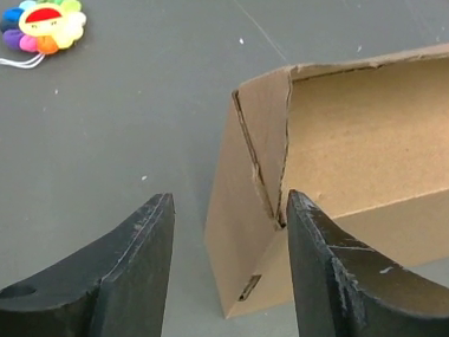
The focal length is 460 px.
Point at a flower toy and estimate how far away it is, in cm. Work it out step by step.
Pixel: (43, 26)
Endpoints: (2, 32), (83, 32)
Apparent size = 83 − 2 = 81 px
Actual size ≈ 6.5 cm
Depth = focal length × actual size / apparent size = 460 × 6.5 / 81 = 36.9 cm
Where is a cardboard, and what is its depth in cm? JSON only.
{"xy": [441, 150], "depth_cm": 17.9}
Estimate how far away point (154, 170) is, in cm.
35.7
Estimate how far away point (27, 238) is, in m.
0.32
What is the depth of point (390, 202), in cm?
17.0
